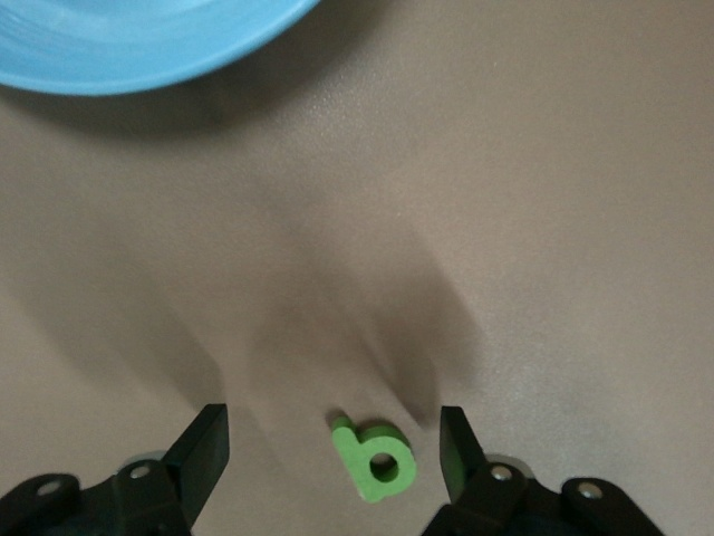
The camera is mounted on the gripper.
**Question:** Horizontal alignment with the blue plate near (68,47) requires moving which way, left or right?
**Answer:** Pretty sure it's left.

